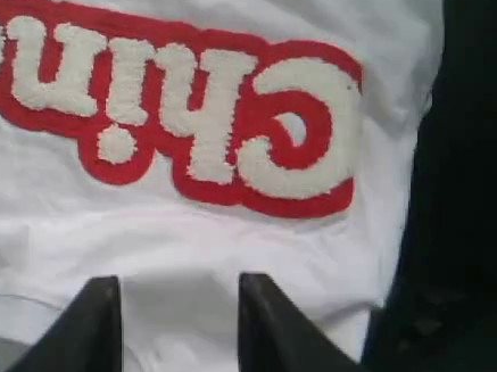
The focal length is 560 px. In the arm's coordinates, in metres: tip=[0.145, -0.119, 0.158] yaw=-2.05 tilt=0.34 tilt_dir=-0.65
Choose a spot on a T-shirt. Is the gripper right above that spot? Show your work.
T-shirt: pixel (170, 106)
Going straight down, the gripper lands at: (156, 226)
Gap right in the image ≈ 0.006 m
Gap up in the image ≈ 0.058 m
Image right, in the arm's axes = (cos(yaw), sin(yaw)) = (cos(-2.05), sin(-2.05)) = (-0.461, -0.887)
Image up, in the arm's axes = (-sin(yaw), cos(yaw)) = (0.887, -0.461)
Move = gap right * image right + gap up * image up = 0.006 * (-0.461, -0.887) + 0.058 * (0.887, -0.461) = (0.049, -0.032) m
Target = tip + move = (0.145, -0.119) + (0.049, -0.032) = (0.194, -0.151) m
Length of the move = sqrt(0.049^2 + (-0.032)^2) = 0.059 m
Lined up (within 0.02 m)? 0.059 >= 0.02, so no
